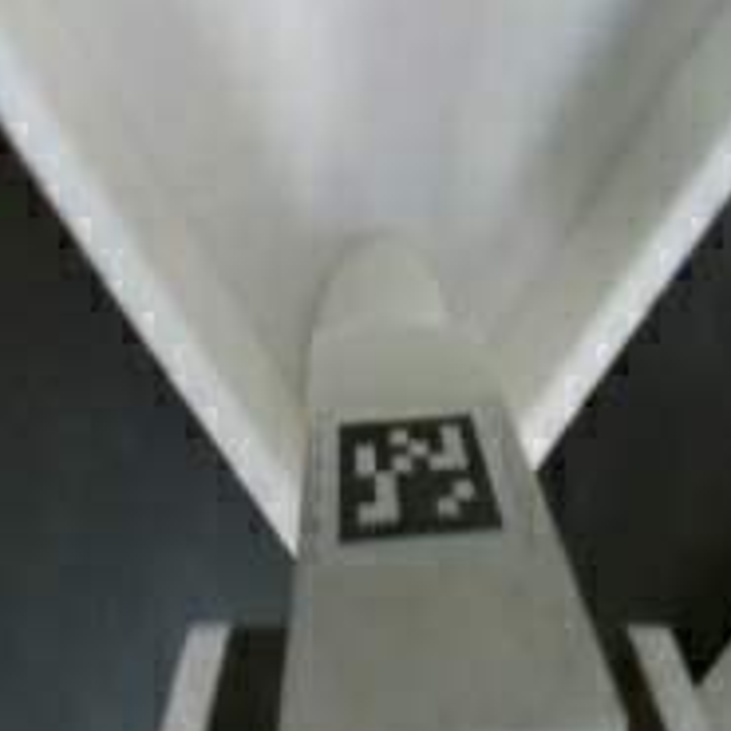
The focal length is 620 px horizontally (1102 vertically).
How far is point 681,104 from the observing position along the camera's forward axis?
0.421 feet

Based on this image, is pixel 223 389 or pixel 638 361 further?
pixel 638 361

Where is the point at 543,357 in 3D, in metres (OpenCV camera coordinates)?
(0.037, -0.001, 0.129)

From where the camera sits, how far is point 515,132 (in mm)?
138

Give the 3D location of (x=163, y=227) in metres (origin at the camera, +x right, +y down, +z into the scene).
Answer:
(-0.042, -0.016, 0.130)

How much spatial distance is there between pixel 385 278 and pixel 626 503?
8.0cm

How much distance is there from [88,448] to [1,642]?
1.57 inches

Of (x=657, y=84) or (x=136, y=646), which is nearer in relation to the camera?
(x=657, y=84)

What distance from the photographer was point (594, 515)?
166mm

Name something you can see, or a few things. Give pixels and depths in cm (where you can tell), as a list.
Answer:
- tabletop [369, 81]: 13.3 cm
- leg [416, 495]

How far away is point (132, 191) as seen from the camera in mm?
126

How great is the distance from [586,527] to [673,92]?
0.220 ft

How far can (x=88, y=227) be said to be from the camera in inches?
4.31

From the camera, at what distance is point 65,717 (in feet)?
0.552

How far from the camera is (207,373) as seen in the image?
4.61 inches

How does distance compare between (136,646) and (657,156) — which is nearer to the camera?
(657,156)

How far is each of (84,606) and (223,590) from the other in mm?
34

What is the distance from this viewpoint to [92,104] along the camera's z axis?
0.418ft
